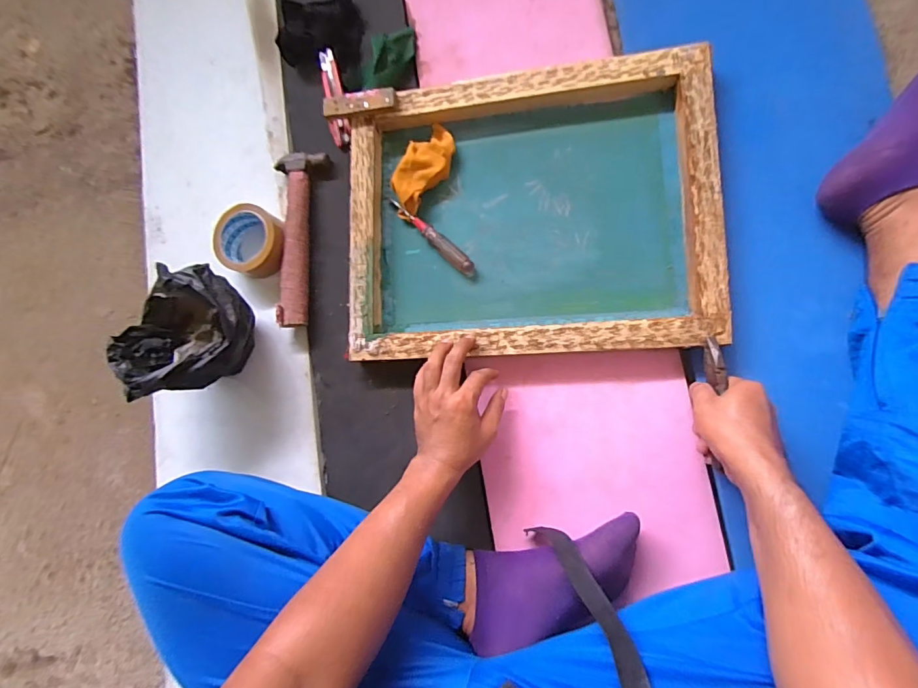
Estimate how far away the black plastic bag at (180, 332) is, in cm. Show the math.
Edges: (106, 346), (254, 345)
Actual size across the line of sight ≈ 20.5 cm
Size in the image = sqrt((254 - 106)^2 + (346 - 345)^2) = 148 px
Focal length ≈ 460 px
Distance = focal length * actual size / size in the image = 460 * 20.5 / 148 = 63.7 cm
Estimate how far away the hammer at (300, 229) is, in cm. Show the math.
Edges: (301, 153), (301, 326)
Actual size across the line of sight ≈ 25.5 cm
Size in the image = 326 - 153 = 173 px
Distance = focal length * actual size / size in the image = 460 * 25.5 / 173 = 67.8 cm
